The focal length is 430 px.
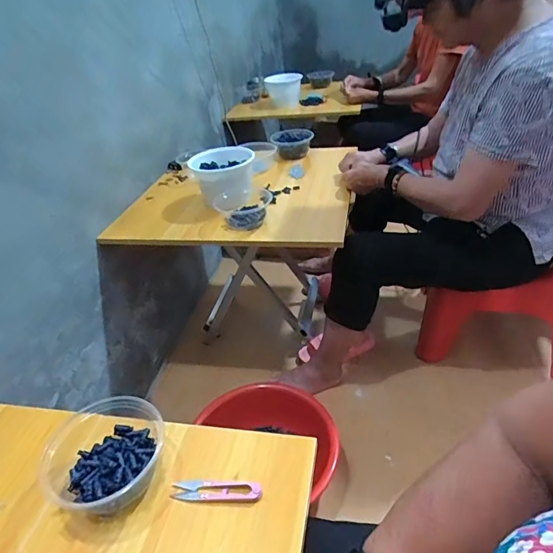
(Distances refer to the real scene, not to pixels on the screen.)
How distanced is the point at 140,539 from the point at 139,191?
1083 mm

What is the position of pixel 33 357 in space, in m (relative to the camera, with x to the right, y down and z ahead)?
(-0.488, 0.161, 0.861)

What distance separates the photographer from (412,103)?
5.710ft

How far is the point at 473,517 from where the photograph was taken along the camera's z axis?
0.967 feet

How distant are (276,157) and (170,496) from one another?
3.360ft

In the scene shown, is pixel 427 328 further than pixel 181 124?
No

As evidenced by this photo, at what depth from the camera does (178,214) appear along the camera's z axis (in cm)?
113.8

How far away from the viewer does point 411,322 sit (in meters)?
1.460

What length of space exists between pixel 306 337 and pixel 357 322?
27.7 centimetres

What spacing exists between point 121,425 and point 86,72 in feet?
3.143

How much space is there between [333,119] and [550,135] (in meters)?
1.168

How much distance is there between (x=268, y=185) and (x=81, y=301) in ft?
1.830

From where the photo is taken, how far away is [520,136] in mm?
823

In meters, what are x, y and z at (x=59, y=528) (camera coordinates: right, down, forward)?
(-0.238, 0.276, 0.471)

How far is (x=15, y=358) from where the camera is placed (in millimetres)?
828

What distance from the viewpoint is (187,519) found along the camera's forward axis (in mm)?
461

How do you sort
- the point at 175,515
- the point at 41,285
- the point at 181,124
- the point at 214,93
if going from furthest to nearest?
the point at 214,93 > the point at 181,124 > the point at 41,285 > the point at 175,515

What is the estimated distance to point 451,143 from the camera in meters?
0.996

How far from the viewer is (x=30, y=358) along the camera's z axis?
2.803 feet

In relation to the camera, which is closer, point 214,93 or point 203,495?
point 203,495

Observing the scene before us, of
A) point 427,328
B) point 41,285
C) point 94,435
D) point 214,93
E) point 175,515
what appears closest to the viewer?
point 175,515

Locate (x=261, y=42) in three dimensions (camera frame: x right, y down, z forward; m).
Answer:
(-0.078, -1.219, 2.234)

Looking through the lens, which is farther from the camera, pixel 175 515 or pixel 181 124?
pixel 181 124
